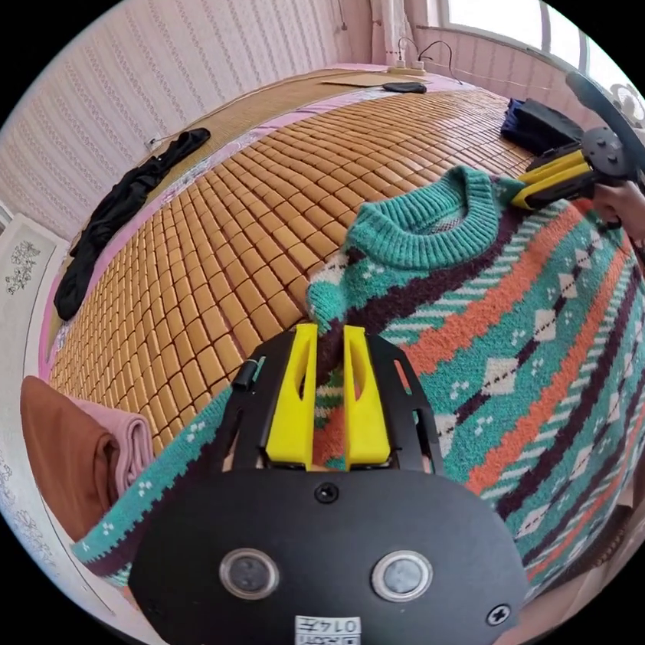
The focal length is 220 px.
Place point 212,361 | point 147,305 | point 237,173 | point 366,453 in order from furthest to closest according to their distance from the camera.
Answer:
point 237,173
point 147,305
point 212,361
point 366,453

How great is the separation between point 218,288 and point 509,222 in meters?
0.318

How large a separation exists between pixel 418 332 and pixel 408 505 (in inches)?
4.87

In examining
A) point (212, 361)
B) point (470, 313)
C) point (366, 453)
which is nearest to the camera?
point (366, 453)

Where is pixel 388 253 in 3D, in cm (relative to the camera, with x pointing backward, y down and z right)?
(-16.5, -5.7, 5.3)

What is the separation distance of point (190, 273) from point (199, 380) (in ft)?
0.436

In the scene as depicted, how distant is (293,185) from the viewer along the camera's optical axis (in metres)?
0.253

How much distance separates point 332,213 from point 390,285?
0.116 meters

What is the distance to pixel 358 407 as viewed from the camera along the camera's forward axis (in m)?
0.075

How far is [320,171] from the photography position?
9.95 inches

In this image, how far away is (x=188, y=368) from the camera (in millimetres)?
185

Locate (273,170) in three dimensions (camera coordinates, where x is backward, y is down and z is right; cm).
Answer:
(-27.9, -23.2, -7.8)

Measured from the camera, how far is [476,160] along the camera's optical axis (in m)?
0.217

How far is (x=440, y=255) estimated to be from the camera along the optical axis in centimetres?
15.7

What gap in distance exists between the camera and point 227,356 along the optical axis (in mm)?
183

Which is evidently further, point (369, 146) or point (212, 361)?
point (369, 146)

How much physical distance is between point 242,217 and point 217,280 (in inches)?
3.78

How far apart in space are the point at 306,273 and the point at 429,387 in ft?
0.466

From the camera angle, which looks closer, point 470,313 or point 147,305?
point 470,313

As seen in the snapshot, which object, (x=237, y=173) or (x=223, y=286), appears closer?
(x=223, y=286)

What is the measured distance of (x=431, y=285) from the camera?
155 millimetres

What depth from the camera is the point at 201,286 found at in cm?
22.1

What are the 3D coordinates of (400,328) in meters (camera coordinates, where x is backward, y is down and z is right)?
(-0.151, 0.004, 0.057)
